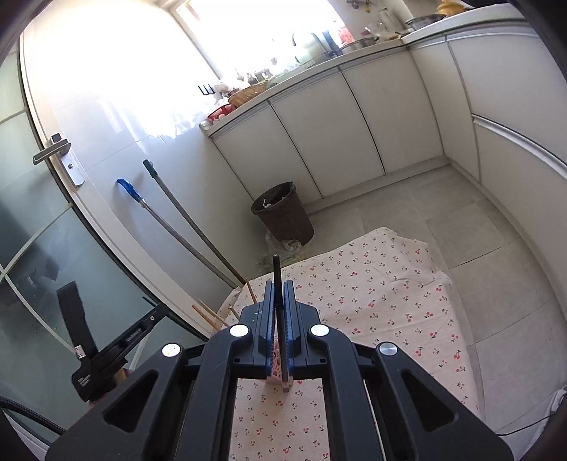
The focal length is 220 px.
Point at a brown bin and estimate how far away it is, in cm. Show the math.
Location: (286, 218)
Opposite edges: (265, 225), (304, 209)
Size in pixels = √((304 - 265)² + (225 - 209)²) = 42 px
Real size ≈ 21.4 cm
Distance = focal length · real size / size in pixels = 220 · 21.4 / 42 = 112.1 cm
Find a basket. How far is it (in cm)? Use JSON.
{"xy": [245, 95], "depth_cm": 104.7}
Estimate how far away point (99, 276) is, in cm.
38.0
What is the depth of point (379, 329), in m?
0.364
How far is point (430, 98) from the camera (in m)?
0.753
